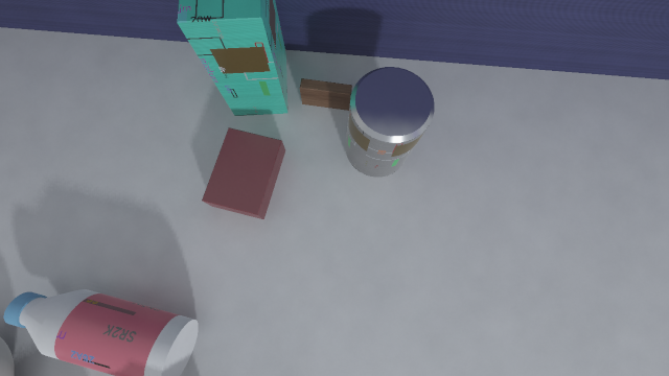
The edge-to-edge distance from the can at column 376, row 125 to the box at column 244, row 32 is 8 cm.
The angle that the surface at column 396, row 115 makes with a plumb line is 90 degrees.
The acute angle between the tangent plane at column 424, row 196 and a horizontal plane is 0 degrees.
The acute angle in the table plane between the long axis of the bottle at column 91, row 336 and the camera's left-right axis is 14 degrees.
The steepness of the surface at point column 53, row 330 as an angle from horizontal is 1 degree.
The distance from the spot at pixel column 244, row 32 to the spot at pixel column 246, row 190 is 15 cm.
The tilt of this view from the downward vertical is 15 degrees.
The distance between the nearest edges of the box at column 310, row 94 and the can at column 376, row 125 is 2 cm.
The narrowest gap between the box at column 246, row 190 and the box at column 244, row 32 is 3 cm.
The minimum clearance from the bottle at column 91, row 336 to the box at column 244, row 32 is 22 cm.
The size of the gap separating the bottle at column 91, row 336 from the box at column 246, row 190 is 11 cm.
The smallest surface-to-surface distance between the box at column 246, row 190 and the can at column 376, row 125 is 7 cm.
